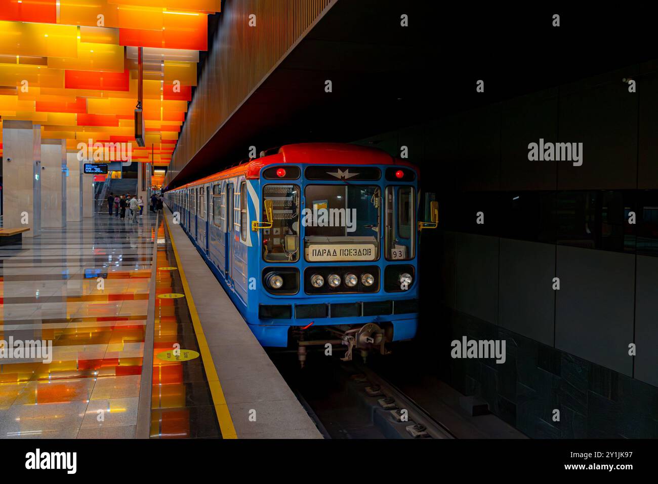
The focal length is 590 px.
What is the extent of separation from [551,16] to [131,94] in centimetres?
1684

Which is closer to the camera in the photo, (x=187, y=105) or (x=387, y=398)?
(x=387, y=398)

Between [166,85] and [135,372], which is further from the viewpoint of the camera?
[166,85]

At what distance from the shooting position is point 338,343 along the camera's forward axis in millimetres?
7961

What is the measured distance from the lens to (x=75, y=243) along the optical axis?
2209cm

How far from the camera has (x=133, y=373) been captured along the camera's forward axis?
6.49 meters

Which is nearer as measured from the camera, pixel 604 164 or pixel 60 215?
pixel 604 164

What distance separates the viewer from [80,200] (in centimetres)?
3903

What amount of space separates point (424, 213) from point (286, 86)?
4.46 m

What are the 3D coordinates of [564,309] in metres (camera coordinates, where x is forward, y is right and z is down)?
(7.22, 2.87, 0.82)

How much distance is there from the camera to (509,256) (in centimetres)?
848

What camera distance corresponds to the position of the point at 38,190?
24719 millimetres

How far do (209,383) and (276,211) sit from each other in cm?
282

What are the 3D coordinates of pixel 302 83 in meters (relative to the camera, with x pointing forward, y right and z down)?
(7.58, -0.33, -2.03)

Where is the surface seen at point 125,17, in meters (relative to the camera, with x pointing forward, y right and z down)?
(11.39, -3.91, -4.31)

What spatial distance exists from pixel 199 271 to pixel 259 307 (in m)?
6.39

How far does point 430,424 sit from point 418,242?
104 inches

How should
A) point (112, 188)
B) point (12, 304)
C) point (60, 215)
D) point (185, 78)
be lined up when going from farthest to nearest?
point (112, 188) > point (60, 215) > point (185, 78) > point (12, 304)

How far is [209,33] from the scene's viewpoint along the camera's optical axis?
1570 cm

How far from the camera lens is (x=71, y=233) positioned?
91.0ft

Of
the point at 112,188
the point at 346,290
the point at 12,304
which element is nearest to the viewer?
the point at 346,290

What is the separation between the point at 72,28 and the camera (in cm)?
1340

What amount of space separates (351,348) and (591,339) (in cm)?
287
